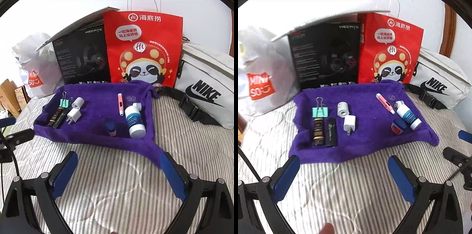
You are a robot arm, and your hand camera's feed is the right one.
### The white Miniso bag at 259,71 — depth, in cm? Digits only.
18

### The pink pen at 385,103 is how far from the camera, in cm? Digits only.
33

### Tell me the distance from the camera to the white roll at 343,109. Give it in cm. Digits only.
28

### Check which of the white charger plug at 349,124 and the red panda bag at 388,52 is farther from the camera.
red panda bag

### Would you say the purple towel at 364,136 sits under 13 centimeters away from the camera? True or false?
False

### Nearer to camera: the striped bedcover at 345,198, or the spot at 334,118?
striped bedcover at 345,198

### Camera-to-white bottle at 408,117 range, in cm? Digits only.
28

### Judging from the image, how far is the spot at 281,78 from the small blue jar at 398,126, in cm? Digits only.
34

